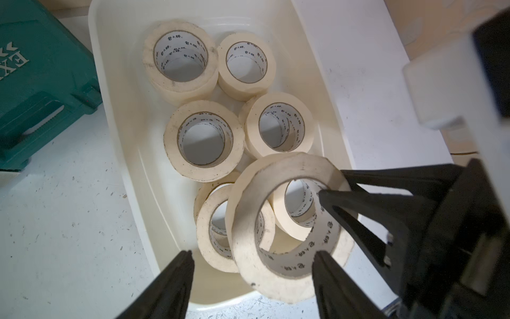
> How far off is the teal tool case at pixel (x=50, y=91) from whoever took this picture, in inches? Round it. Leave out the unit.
10
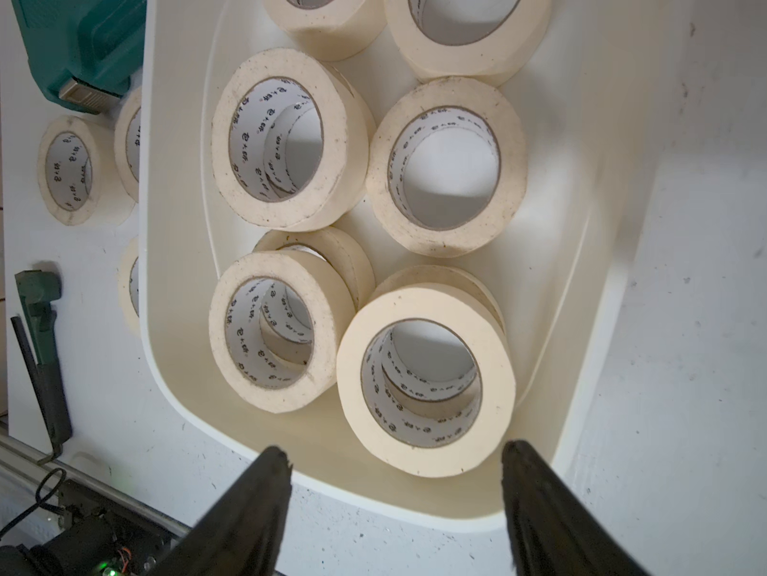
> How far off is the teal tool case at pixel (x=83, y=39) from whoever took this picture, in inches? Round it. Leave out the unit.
13
